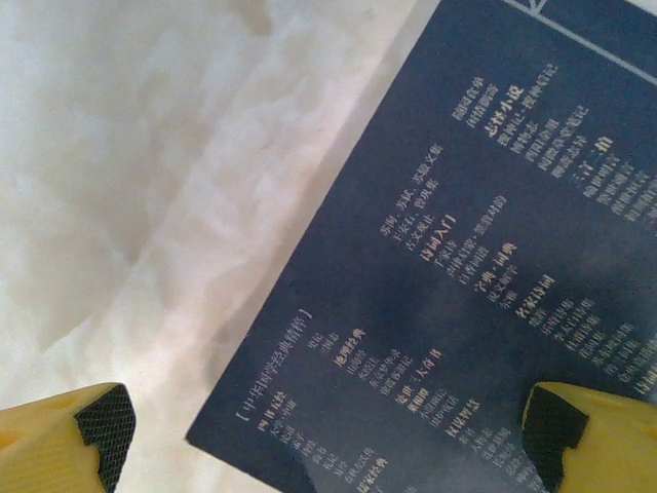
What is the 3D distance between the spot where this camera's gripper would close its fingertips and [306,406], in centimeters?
1.9

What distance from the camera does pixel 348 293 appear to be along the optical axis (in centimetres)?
10.3

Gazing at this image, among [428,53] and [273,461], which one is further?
[273,461]

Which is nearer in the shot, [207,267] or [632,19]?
[632,19]

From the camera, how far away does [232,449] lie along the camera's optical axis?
0.116m

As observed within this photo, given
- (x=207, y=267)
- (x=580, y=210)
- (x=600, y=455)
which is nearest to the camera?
(x=600, y=455)

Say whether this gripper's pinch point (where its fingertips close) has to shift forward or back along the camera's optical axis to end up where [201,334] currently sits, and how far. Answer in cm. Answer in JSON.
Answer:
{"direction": "forward", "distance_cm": 2.2}

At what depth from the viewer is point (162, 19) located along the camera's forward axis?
0.104 meters

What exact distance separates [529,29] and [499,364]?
7.7 centimetres

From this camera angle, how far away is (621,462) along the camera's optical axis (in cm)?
6.5

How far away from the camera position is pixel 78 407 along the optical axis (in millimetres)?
77

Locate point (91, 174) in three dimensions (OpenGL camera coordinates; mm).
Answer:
(-67, 22, -114)

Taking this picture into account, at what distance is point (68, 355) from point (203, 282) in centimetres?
5.4

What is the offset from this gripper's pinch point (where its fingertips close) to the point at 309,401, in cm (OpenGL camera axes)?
(-0.6, -0.5, -1.6)

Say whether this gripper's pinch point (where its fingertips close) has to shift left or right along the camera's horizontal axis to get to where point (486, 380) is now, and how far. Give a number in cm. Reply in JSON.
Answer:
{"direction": "right", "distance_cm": 3.9}

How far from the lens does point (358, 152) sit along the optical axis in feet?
0.322

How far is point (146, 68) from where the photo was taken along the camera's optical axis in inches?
4.19

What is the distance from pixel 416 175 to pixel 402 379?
5.2 centimetres

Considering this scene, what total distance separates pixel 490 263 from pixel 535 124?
3.3 cm

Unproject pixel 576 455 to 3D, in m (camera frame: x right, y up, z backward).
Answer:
(0.048, -0.039, -0.077)

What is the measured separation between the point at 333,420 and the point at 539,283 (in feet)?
0.208

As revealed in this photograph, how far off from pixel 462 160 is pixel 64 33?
0.365ft

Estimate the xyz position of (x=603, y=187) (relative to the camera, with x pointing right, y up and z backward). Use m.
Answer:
(0.061, 0.014, -0.089)

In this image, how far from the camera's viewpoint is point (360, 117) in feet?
0.322

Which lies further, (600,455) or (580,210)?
(580,210)

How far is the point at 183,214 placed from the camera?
0.110 m

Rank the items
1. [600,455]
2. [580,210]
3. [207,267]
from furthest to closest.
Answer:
[207,267] > [580,210] > [600,455]
